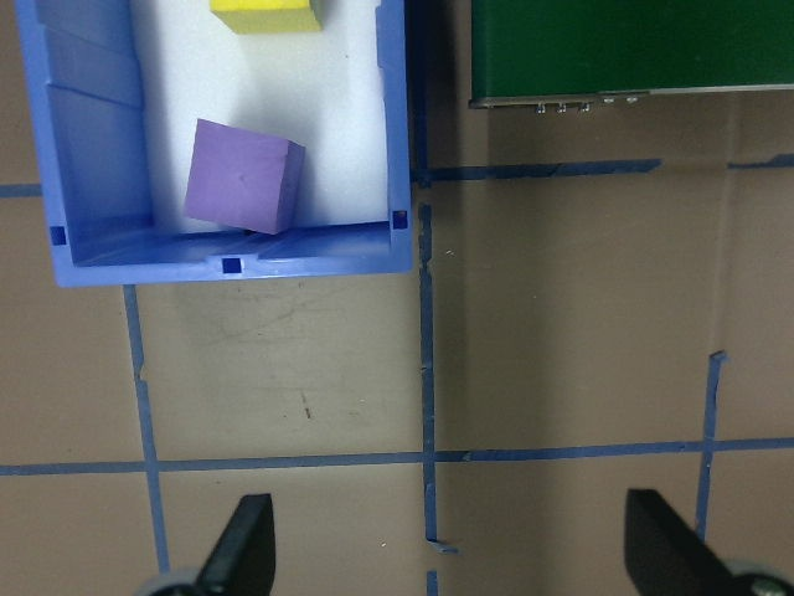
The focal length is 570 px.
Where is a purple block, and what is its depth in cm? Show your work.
Location: (243, 170)
Edge pixels: (191, 167), (297, 189)
Apparent size = √((297 - 191)² + (189 - 167)²) = 108 px
Physical size ≈ 6.9 cm
Distance from the camera = focal length × physical size / apparent size = 570 × 6.9 / 108 = 36.4 cm
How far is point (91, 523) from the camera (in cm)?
51.7
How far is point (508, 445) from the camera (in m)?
0.49
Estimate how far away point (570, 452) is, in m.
0.50
